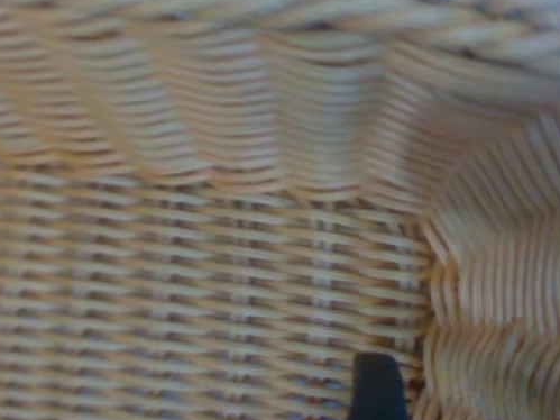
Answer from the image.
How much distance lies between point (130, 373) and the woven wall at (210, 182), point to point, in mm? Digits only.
66
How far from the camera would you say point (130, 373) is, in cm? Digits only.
21.2
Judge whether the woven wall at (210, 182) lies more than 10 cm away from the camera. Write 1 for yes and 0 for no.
1
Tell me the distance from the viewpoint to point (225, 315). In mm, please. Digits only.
207
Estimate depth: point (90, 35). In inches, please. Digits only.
5.4
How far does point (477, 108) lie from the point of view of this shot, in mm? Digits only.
128
